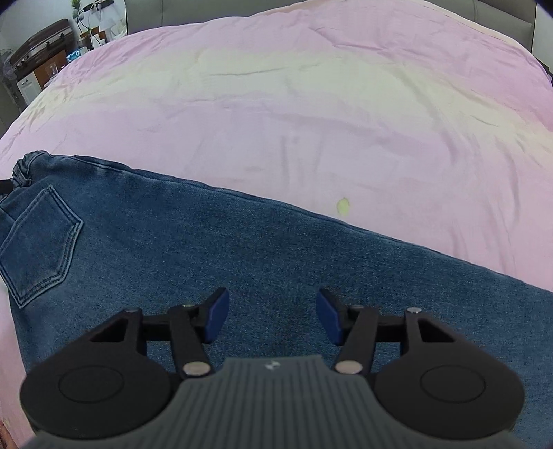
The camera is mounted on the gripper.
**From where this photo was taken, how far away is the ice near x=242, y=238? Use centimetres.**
not in this picture

**Please report the distance between the lens and the pink duvet near x=311, y=104. Use centimetres.**
35.8 centimetres

